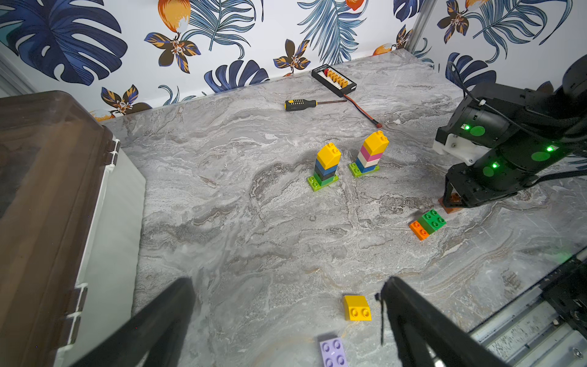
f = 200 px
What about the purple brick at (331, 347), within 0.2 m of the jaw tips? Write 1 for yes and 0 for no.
0

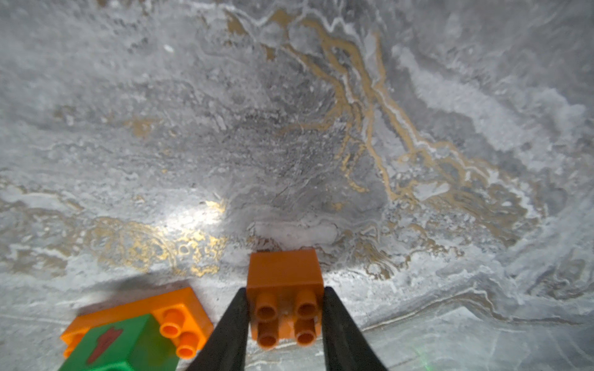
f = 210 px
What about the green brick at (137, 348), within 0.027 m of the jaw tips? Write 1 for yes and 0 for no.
0

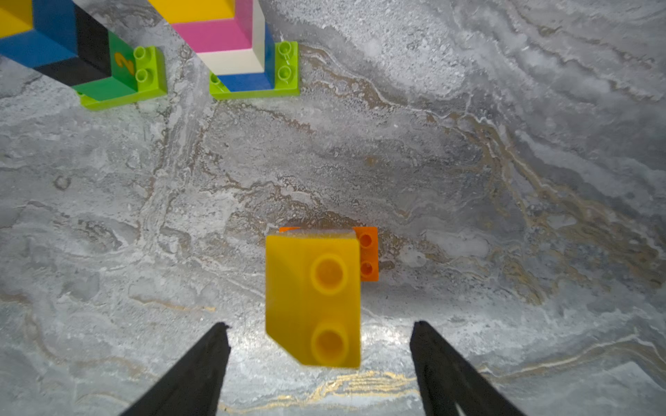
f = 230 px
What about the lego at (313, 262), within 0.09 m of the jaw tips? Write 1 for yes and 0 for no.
1

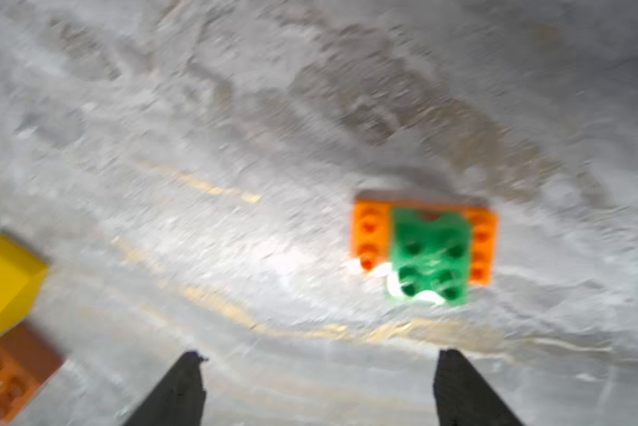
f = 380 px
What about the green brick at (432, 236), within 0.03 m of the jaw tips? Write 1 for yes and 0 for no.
0

